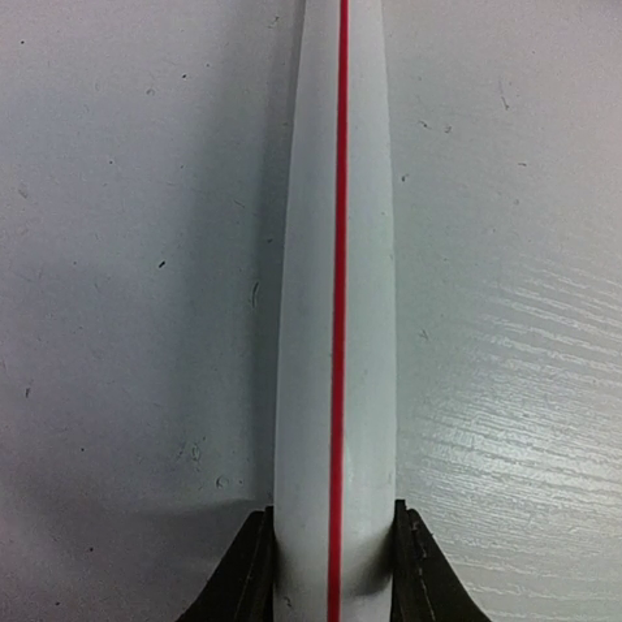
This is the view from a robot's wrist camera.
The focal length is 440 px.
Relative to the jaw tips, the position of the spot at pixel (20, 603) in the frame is lower.
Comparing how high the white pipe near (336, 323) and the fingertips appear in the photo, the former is higher.
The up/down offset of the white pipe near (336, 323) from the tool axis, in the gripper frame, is 38 millimetres up.
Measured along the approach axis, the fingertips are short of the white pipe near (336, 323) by 29 millimetres.
